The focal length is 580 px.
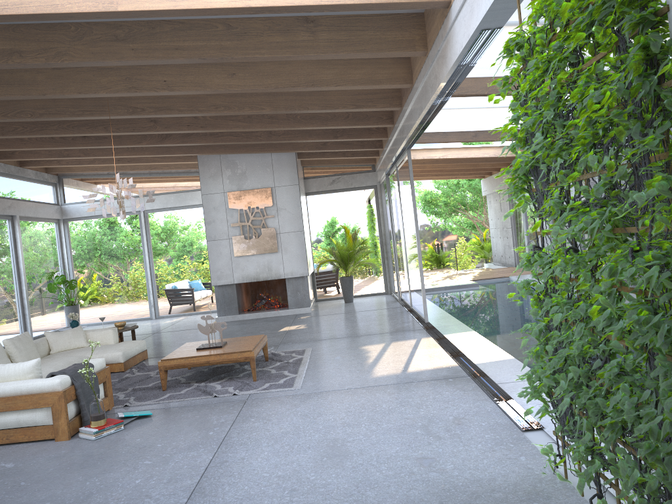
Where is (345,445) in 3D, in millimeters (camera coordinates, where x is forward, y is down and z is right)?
(4051, 1350, 66)

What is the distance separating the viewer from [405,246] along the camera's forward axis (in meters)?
10.8

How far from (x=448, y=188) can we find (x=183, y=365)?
17267mm

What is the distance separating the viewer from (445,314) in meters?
9.79

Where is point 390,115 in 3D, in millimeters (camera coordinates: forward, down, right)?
(9106, -2131, 857)

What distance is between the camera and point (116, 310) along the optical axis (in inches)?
564

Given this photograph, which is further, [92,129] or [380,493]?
[92,129]

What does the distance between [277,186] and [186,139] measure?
239 cm

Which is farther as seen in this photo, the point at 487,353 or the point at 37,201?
the point at 37,201

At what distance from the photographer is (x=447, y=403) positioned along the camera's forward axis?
4772 millimetres

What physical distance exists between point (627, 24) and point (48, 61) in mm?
5430

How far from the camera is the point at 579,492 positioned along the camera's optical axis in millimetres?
2480

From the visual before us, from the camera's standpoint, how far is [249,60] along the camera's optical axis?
568 centimetres

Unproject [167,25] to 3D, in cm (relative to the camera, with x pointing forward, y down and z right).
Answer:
(559, -217, -162)

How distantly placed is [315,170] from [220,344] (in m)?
8.13

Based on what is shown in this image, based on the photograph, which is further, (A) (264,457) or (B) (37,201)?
(B) (37,201)

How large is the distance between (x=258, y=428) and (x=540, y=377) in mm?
2425

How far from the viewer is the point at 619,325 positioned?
2.03m

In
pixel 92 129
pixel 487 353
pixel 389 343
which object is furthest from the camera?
pixel 92 129

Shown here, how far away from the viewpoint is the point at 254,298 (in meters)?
14.2

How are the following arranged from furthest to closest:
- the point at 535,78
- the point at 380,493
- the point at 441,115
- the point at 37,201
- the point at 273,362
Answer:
the point at 37,201
the point at 441,115
the point at 273,362
the point at 380,493
the point at 535,78

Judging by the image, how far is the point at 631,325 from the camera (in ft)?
6.65

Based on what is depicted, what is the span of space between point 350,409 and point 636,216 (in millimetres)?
3408
